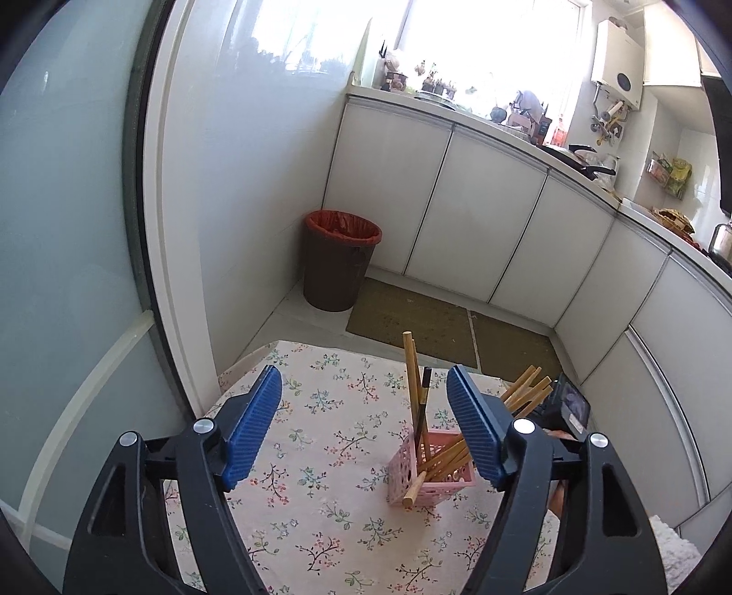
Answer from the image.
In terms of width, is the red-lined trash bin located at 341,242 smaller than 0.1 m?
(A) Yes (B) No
B

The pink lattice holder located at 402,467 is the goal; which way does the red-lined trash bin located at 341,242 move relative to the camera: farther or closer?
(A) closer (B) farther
A

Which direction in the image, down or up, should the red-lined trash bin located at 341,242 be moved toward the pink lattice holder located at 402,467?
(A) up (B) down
B

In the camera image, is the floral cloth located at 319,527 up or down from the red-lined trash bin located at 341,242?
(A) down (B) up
A

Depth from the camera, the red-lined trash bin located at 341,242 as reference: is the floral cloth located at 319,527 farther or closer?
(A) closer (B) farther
A

